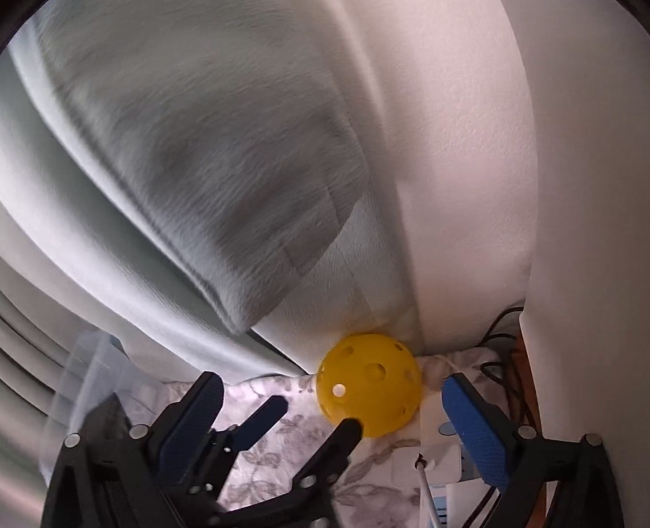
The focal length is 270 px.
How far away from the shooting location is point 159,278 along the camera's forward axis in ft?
0.496

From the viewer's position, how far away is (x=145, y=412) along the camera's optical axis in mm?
322

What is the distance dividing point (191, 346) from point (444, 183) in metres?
0.238

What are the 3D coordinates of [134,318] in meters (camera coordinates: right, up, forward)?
(-0.159, -0.041, 0.184)

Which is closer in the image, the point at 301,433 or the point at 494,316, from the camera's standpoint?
the point at 494,316

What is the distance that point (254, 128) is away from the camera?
0.242 feet

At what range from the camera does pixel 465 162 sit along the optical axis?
0.427ft

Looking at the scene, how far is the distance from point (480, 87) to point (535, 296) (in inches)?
4.44

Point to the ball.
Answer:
[371,383]

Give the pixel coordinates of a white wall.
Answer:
[593, 203]

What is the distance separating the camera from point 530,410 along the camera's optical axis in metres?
0.114

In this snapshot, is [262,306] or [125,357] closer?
[262,306]

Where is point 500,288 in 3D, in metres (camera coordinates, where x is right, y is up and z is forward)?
(0.146, -0.017, 0.193)

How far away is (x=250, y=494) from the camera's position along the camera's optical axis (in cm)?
21.1

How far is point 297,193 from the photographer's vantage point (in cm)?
9.3

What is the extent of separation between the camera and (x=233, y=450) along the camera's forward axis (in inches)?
6.18

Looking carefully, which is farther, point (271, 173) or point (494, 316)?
point (494, 316)

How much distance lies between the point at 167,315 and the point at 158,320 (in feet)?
0.063

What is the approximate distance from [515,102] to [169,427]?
19.8 cm
